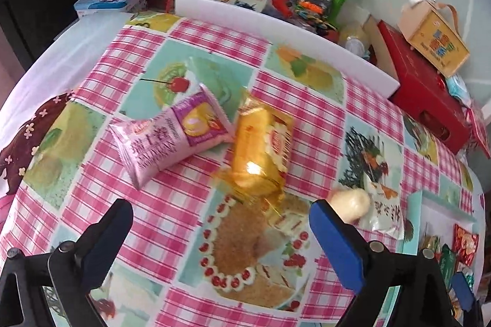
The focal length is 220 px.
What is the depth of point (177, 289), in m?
0.149
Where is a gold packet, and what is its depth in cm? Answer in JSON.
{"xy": [261, 152], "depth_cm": 16.2}
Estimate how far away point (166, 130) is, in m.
0.175
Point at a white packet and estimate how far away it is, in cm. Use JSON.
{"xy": [382, 208], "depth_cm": 18.5}
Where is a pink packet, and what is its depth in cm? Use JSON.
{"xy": [171, 138], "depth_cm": 17.4}
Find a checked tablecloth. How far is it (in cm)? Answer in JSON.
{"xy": [185, 313], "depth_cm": 13.9}
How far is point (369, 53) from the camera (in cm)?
38.7
